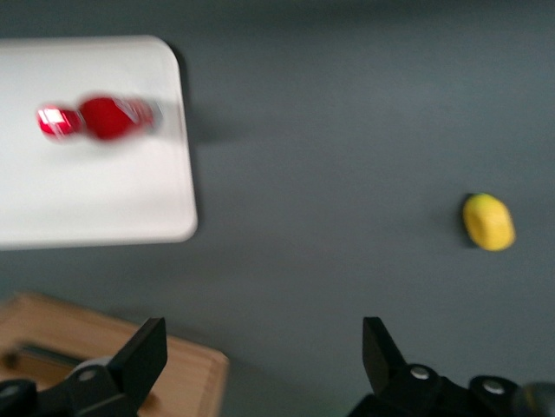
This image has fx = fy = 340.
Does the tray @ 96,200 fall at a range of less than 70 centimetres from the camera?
yes
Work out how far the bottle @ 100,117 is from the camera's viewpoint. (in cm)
32.6 centimetres
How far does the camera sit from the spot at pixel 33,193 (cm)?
46.6 centimetres
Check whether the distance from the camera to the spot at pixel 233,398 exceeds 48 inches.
no
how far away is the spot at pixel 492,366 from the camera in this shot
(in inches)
23.0 inches
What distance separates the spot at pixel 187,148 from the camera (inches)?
17.9 inches
